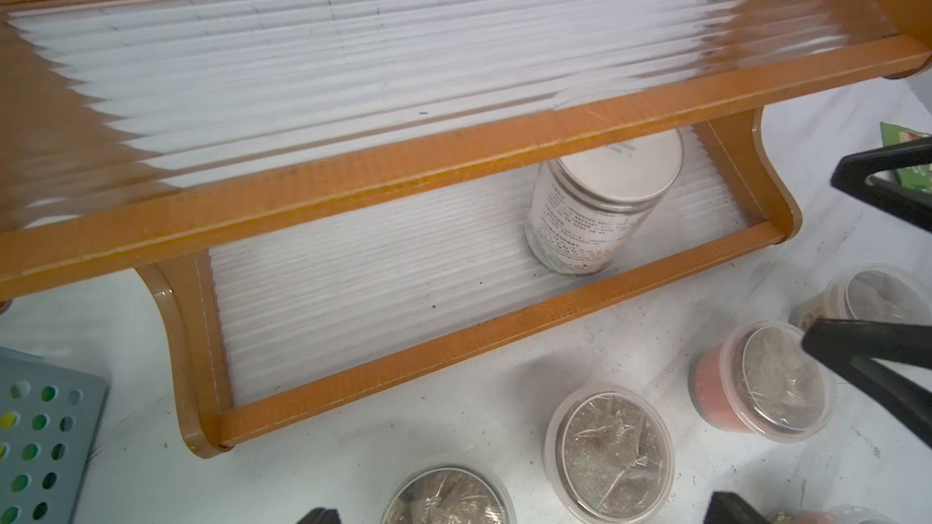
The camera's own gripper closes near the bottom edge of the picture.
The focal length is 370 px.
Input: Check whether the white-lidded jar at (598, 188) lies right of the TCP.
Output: yes
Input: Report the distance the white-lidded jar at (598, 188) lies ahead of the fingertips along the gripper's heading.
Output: 15.3 centimeters
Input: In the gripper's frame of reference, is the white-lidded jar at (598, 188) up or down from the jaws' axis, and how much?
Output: up by 5.3 centimeters
